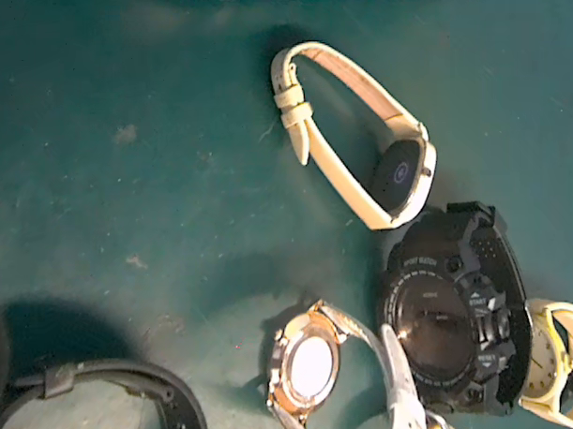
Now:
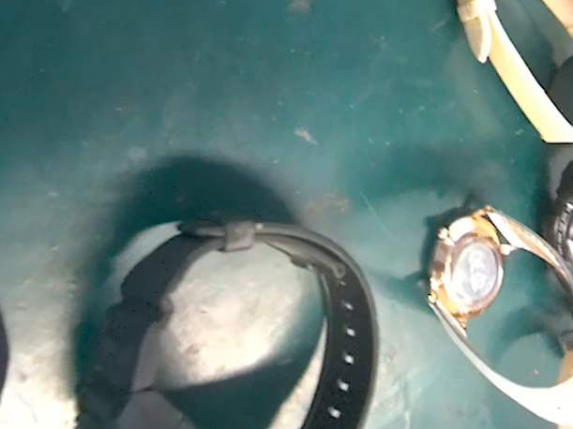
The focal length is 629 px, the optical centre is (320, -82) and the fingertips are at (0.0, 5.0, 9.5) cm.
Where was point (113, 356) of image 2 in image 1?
out of view
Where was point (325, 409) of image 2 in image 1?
out of view
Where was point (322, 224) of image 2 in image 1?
[156, 347]
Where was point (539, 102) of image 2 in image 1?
[358, 195]
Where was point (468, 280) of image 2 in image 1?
[305, 375]
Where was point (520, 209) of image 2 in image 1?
[353, 296]
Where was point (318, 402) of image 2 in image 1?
out of view
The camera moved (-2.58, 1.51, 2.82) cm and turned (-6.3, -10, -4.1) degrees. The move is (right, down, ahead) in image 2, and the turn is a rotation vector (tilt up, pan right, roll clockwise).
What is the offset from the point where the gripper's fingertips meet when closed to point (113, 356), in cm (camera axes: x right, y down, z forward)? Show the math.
Match in image 1: out of view, so can't triangulate
Depth by eye ≈ 14.9 cm
Right of the camera ≈ -4.9 cm
Down from the camera ≈ 9.7 cm
From the fingertips = (right, down, depth) - fingertips = (-4.9, 9.7, 14.9) - (0.0, 5.0, 9.5) = (-4.9, 4.7, 5.4) cm
Would closing now pinch that exact spot? no
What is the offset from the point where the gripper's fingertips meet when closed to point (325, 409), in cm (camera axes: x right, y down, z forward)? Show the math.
Match in image 1: out of view, so can't triangulate
Depth by eye ≈ 18.0 cm
Right of the camera ≈ 0.2 cm
Down from the camera ≈ 13.2 cm
From the fingertips = (right, down, depth) - fingertips = (0.2, 13.2, 18.0) - (0.0, 5.0, 9.5) = (0.2, 8.2, 8.5) cm
Would closing now pinch that exact spot? no
